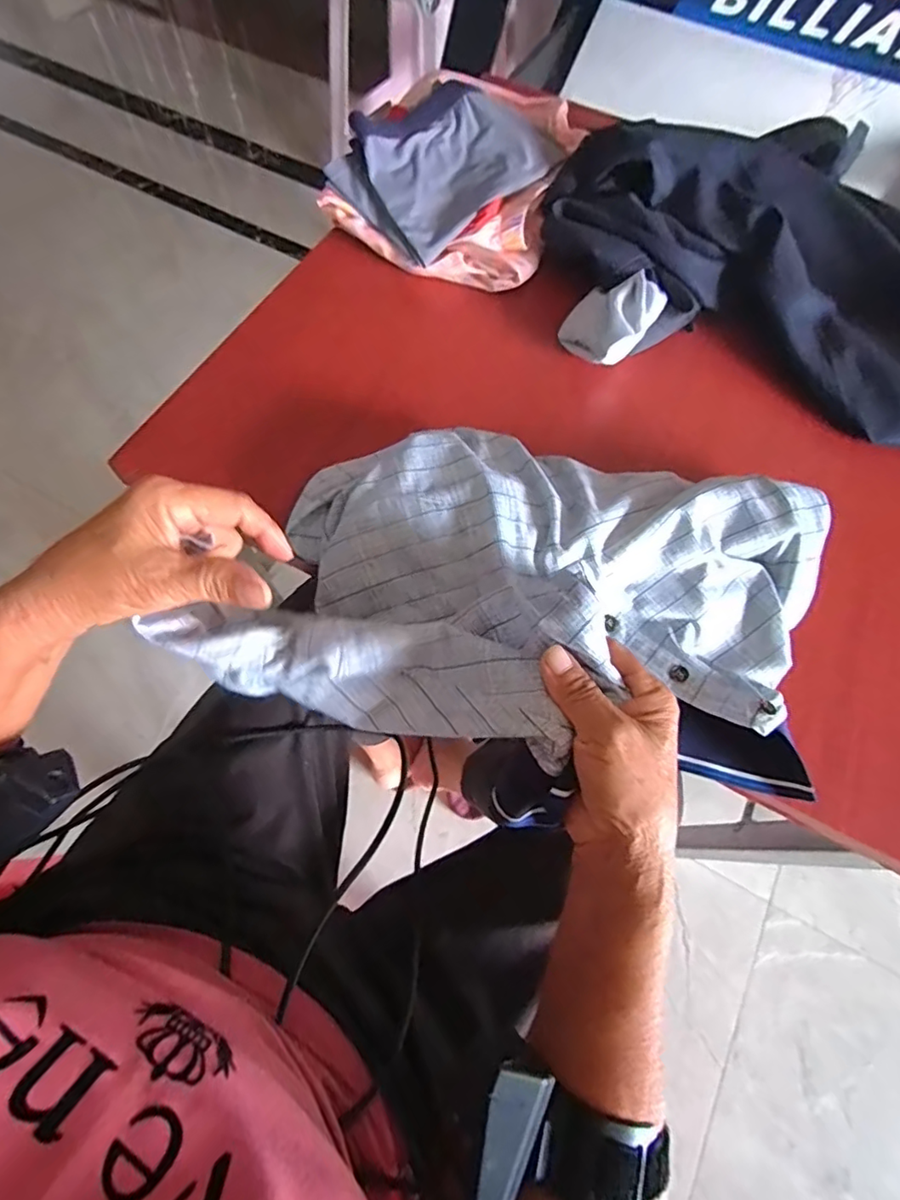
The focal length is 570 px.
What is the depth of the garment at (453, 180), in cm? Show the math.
Endpoints: (361, 218), (511, 105)
True size: about 18.3 cm
Apparent size = sqrt((511 - 361)^2 + (218 - 105)^2) = 188 px
Distance = focal length * true size / apparent size = 570 * 18.3 / 188 = 55.5 cm
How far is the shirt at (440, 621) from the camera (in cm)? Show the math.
Endpoints: (132, 621), (775, 727)
True size: about 41.6 cm
Apparent size = sqrt((775 - 132)^2 + (727 - 621)^2) = 652 px
Distance = focal length * true size / apparent size = 570 * 41.6 / 652 = 36.4 cm
